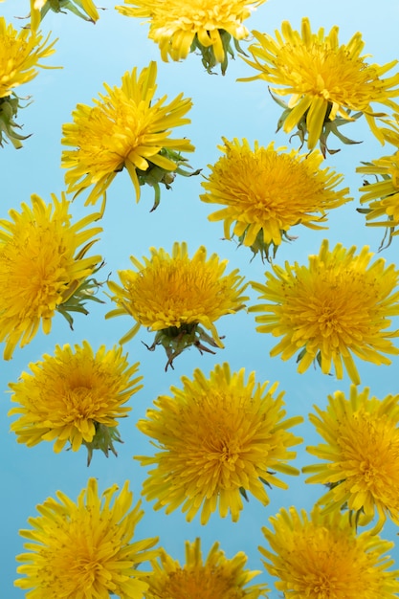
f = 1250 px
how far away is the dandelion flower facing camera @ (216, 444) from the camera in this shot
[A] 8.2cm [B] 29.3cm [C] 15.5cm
[B] 29.3cm
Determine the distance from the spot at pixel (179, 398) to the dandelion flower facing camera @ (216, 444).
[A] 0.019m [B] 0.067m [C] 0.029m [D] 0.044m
[A] 0.019m
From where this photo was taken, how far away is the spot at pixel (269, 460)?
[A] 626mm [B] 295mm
[B] 295mm
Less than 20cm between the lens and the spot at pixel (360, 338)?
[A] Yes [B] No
[B] No
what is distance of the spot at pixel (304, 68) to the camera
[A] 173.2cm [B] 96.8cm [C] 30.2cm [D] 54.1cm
[C] 30.2cm
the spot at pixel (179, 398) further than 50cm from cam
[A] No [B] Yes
[A] No
